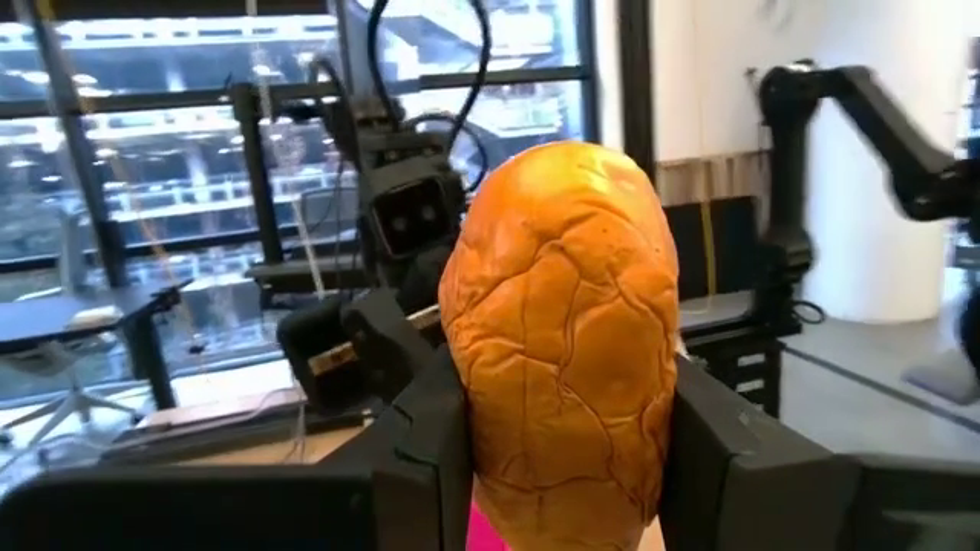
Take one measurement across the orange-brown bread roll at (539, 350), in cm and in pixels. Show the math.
Actual span ≈ 3.9 cm
Edges: (451, 356), (681, 341)
Span in the image = √((681 − 451)² + (356 − 341)²) = 230 px
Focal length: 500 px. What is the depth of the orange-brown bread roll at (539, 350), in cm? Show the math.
Distance from the camera = focal length × actual span / span in the image = 500 × 3.9 / 230 = 8.5 cm
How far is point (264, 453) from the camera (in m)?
0.65
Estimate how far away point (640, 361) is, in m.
0.08
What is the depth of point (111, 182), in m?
2.65
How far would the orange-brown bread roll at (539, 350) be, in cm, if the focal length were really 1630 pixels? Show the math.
Distance from the camera = focal length × actual span / span in the image = 1630 × 3.9 / 230 = 27.6 cm
